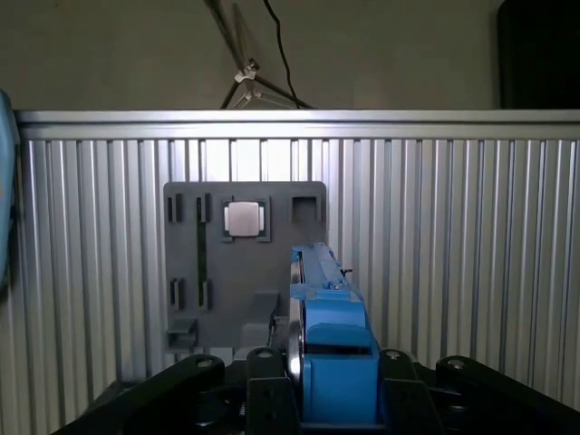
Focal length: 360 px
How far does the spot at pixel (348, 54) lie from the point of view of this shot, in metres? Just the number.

1.232

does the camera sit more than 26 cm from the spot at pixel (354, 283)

Yep

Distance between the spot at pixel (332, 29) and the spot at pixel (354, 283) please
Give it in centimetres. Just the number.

106.9

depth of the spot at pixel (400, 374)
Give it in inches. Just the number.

4.1

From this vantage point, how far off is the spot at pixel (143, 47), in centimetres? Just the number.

124.4

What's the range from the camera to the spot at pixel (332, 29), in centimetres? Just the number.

122.9

